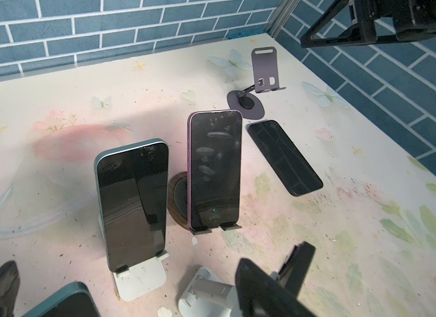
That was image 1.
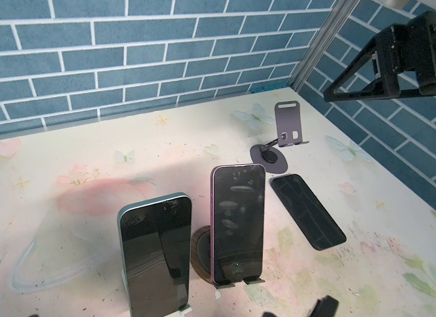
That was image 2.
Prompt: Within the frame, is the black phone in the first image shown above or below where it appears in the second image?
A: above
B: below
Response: A

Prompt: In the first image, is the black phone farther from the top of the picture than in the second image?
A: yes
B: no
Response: B

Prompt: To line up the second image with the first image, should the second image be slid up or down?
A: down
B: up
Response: B

